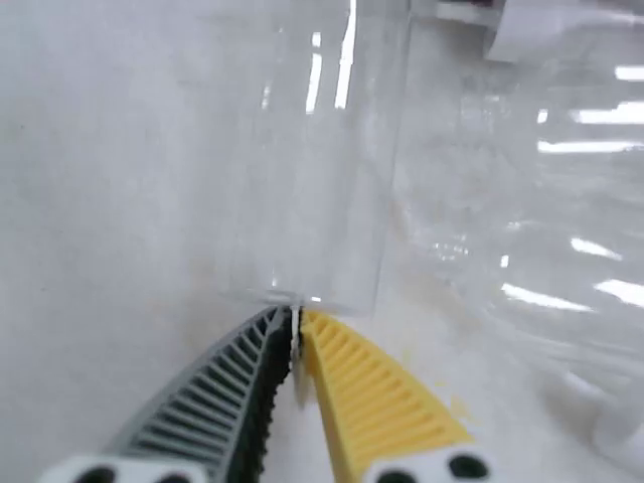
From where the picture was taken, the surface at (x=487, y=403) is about 13 centimeters away.
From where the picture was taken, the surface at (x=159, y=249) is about 15 centimeters away.
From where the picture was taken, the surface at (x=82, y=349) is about 14 centimeters away.
